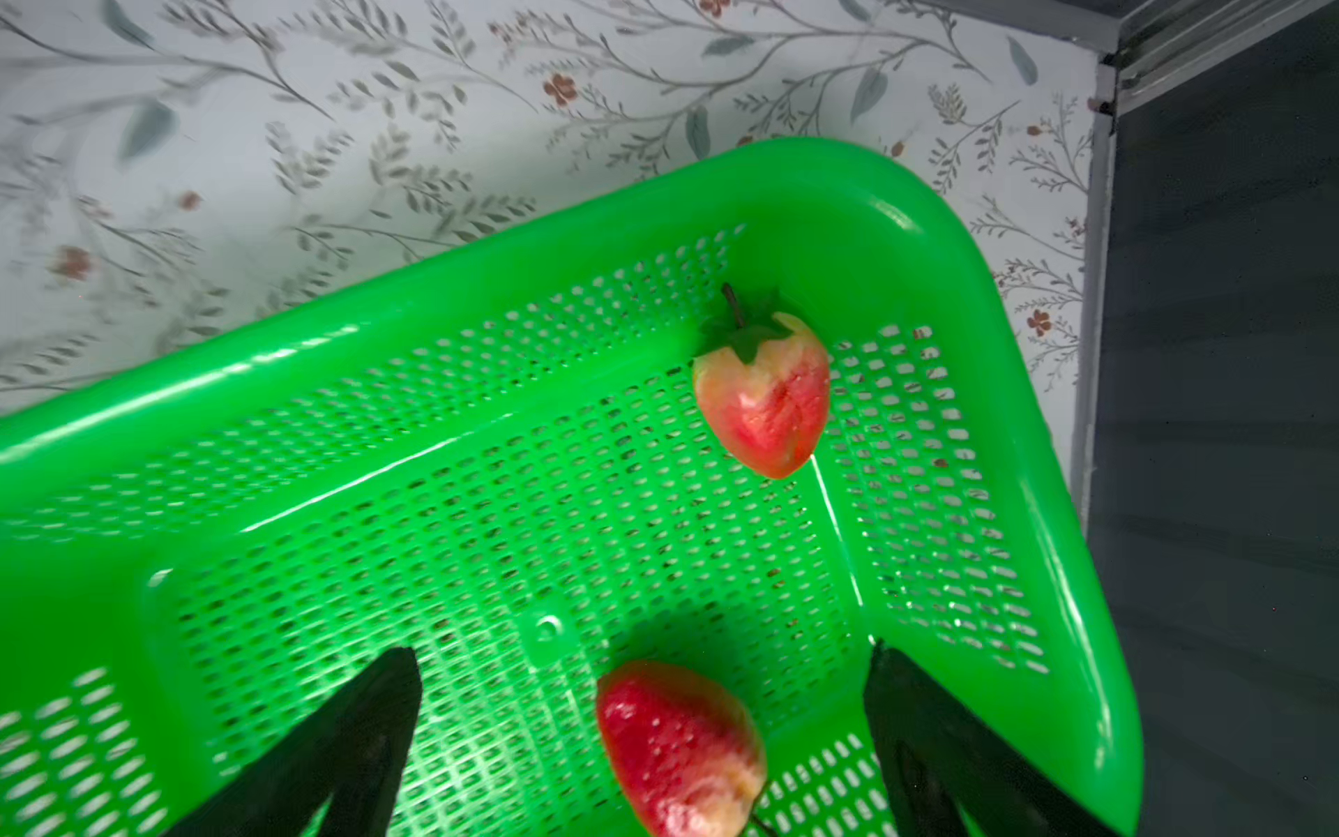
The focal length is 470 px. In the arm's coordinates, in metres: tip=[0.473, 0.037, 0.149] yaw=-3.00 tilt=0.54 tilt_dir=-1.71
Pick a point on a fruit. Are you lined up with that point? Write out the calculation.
Fruit: at (681, 736)
Where the gripper would land: (594, 532)
Gap right in the image ≈ 0.033 m
Gap up in the image ≈ -0.069 m
Image right, in the arm's axes = (cos(yaw), sin(yaw)) = (cos(-3.00), sin(-3.00)) = (-0.990, -0.141)
Image up, in the arm's axes = (-sin(yaw), cos(yaw)) = (0.141, -0.990)
Move = gap right × image right + gap up × image up = 0.033 × (-0.990, -0.141) + (-0.069) × (0.141, -0.990) = (-0.042, 0.064) m
New position = tip + move = (0.473, 0.037) + (-0.042, 0.064) = (0.431, 0.101) m
Length of the move = √((-0.042)² + 0.064²) = 0.077 m
Lined up (within 0.02 m)? 0.077 ≥ 0.02, so no
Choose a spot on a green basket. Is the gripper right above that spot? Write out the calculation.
Green basket: at (434, 466)
Where the gripper would land: (594, 532)
Gap right in the image ≈ -0.072 m
Gap up in the image ≈ 0.031 m
Image right, in the arm's axes = (cos(yaw), sin(yaw)) = (cos(-3.00), sin(-3.00)) = (-0.990, -0.141)
Image up, in the arm's axes = (-sin(yaw), cos(yaw)) = (0.141, -0.990)
Move = gap right × image right + gap up × image up = -0.072 × (-0.990, -0.141) + 0.031 × (0.141, -0.990) = (0.076, -0.021) m
New position = tip + move = (0.473, 0.037) + (0.076, -0.021) = (0.549, 0.016) m
Length of the move = √(0.076² + (-0.021)²) = 0.079 m
Lined up (within 0.02 m)? 0.079 ≥ 0.02, so no
